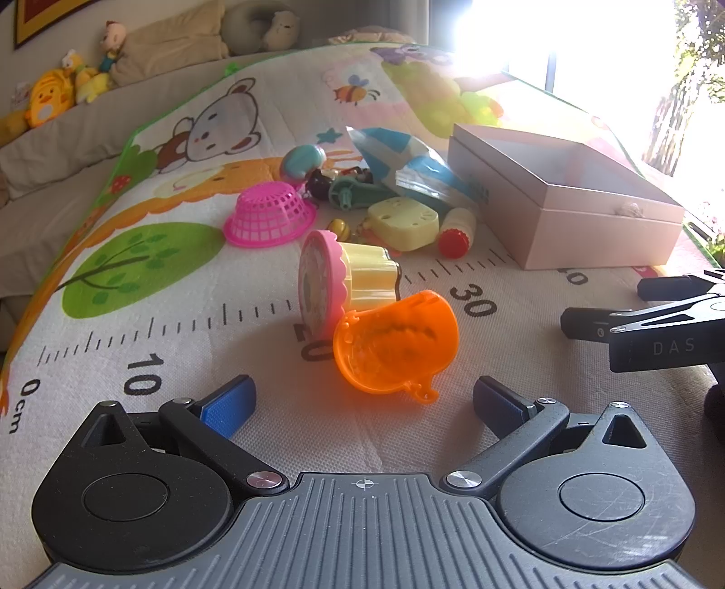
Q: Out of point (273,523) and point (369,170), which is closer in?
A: point (273,523)
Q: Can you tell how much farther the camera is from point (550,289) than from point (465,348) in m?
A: roughly 0.040 metres
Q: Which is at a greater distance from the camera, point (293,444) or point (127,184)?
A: point (127,184)
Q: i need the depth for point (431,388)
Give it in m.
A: roughly 0.155 metres
